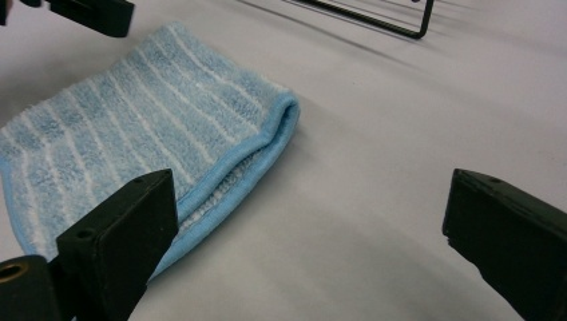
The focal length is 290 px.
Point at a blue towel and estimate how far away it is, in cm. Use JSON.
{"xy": [178, 111], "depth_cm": 18.8}
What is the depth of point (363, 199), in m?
0.140
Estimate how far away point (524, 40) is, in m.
0.181
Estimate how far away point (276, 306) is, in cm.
12.1
